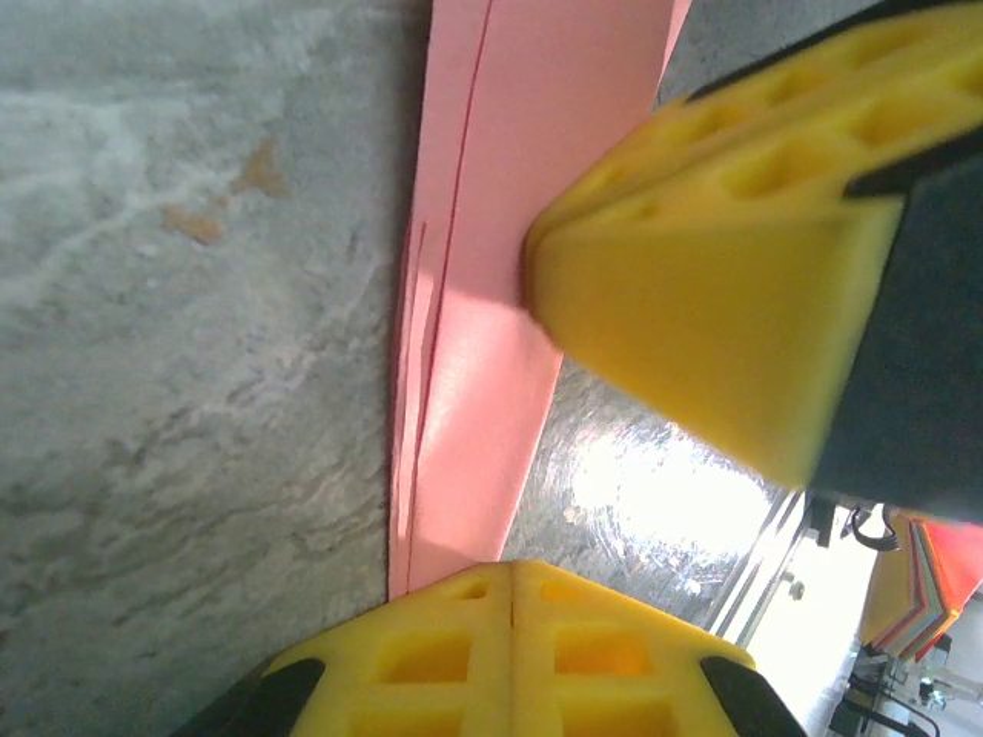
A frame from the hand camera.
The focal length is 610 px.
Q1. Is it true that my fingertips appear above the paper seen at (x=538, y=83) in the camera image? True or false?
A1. false

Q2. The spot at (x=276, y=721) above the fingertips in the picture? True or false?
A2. false

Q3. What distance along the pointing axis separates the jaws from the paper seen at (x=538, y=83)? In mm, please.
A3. ~13 millimeters

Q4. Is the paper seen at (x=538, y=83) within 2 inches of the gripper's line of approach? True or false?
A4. false

